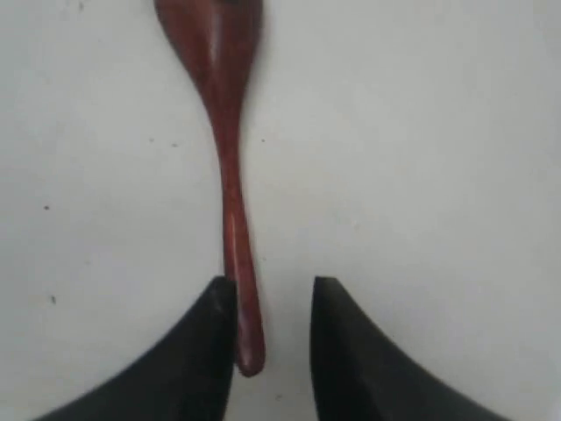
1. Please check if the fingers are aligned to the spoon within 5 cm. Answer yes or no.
No.
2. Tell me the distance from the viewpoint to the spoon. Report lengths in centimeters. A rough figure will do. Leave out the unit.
14
